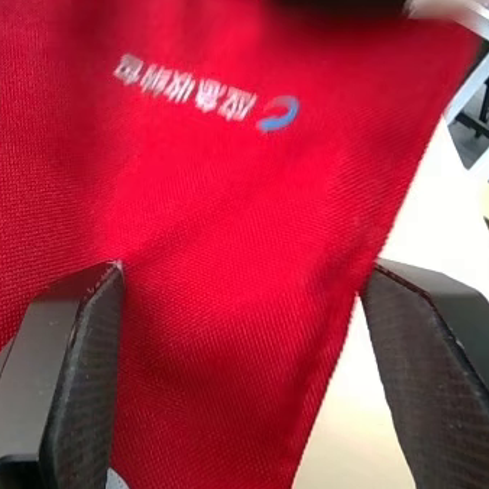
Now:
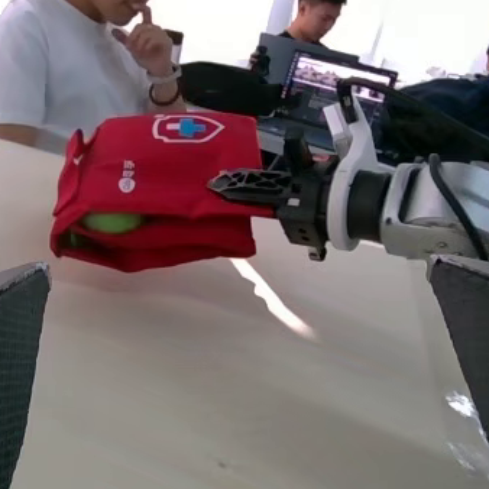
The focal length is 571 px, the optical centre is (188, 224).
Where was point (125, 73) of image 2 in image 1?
out of view
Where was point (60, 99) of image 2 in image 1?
out of view
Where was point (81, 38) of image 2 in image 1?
out of view
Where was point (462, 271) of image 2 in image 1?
on the gripper
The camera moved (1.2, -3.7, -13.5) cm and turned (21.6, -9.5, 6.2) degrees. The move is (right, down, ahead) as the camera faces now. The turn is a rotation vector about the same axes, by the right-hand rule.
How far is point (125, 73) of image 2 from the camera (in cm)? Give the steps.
Same point in image 1: out of view, so can't triangulate
Depth: about 110.5 cm
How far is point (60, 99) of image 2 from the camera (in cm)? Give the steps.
Same point in image 1: out of view, so can't triangulate
Depth: about 99.6 cm
